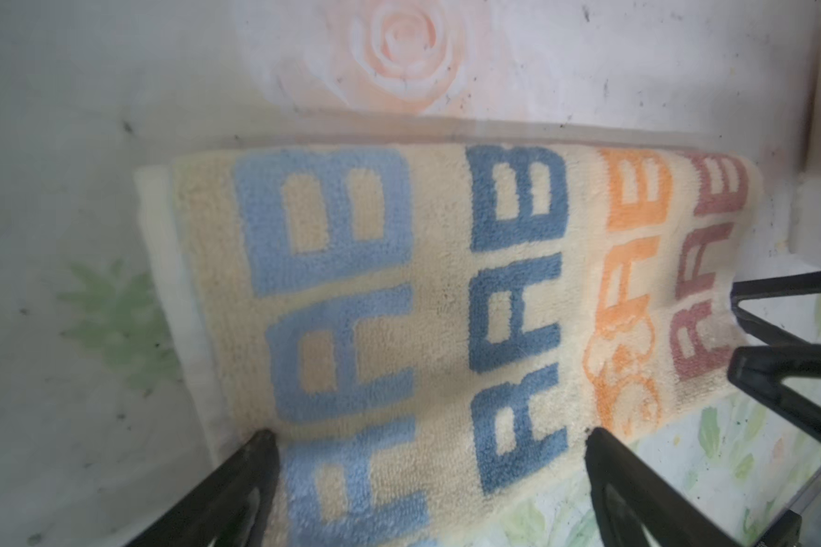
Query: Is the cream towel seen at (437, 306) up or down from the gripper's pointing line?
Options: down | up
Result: up
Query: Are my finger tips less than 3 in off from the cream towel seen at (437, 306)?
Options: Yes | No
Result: Yes
